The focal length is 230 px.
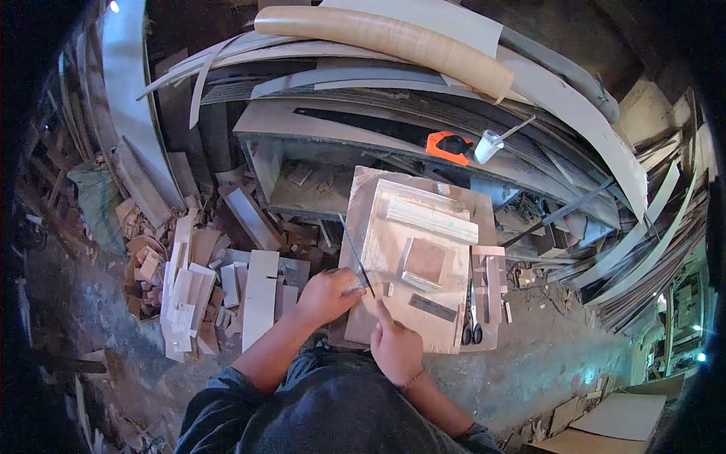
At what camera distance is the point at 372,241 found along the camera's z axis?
0.487 metres

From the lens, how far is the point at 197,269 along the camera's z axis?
2.264 feet

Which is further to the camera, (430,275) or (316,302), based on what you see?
(430,275)

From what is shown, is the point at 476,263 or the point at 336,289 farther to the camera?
the point at 476,263

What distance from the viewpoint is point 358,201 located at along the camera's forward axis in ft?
1.781

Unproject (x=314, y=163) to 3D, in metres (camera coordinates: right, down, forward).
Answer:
(-0.245, -0.321, 1.000)

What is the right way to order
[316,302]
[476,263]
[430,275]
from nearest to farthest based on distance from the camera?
[316,302] < [430,275] < [476,263]

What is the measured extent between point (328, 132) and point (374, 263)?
0.355 m

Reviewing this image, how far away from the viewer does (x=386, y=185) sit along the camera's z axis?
0.536m

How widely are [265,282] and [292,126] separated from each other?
1.757 feet

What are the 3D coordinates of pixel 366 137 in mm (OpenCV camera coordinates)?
(-5, -257, 578)

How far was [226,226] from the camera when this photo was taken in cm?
129.1

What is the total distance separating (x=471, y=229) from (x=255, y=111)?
2.244ft

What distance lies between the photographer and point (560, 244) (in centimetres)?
100.1

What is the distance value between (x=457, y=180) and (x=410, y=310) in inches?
31.99

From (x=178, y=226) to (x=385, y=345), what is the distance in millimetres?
962

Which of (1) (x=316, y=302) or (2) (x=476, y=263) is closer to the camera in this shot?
(1) (x=316, y=302)

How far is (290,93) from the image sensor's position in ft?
1.791

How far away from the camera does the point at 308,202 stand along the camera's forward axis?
1.060 metres

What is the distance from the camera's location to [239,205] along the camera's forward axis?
1.310 metres

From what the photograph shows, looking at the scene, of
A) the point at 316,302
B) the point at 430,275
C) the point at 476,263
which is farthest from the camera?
the point at 476,263

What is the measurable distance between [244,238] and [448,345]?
1.322m

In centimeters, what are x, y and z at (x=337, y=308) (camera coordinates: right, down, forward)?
(-5.4, 12.8, 38.7)
